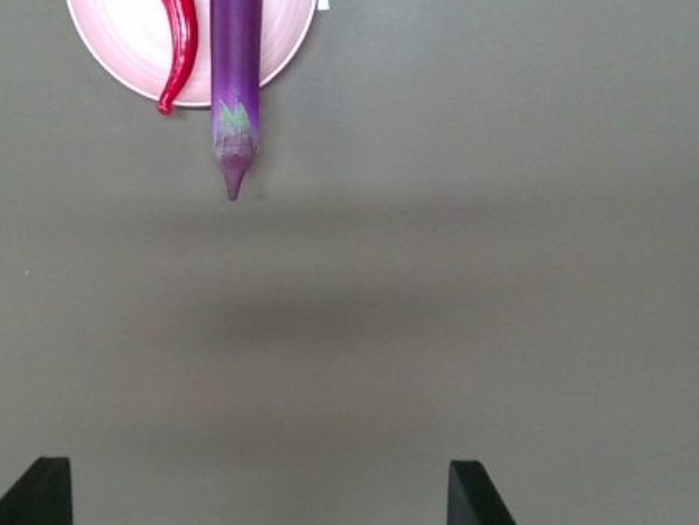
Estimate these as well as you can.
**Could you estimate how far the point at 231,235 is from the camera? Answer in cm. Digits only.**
55

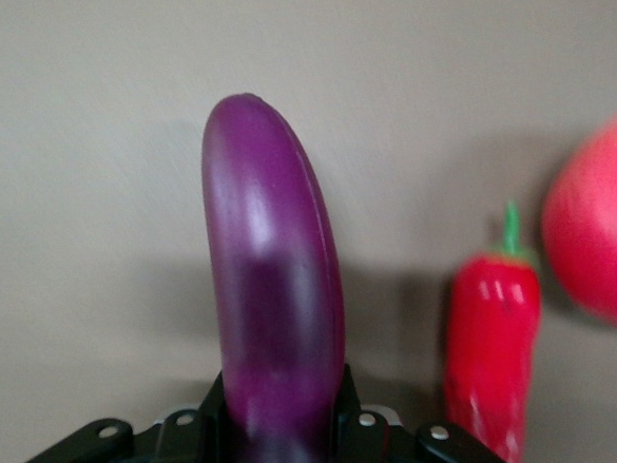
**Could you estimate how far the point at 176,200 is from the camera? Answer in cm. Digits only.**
17

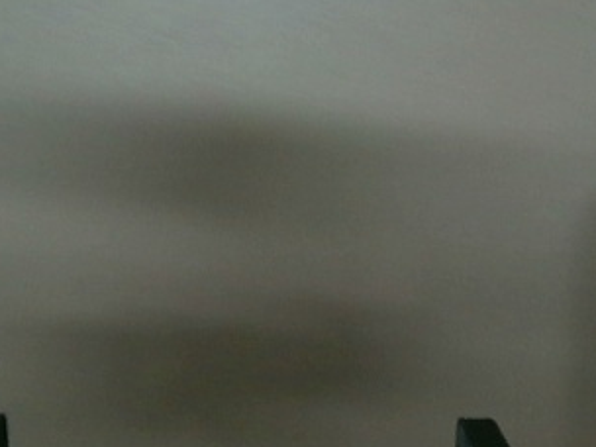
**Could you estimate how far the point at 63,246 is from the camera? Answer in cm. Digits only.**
26

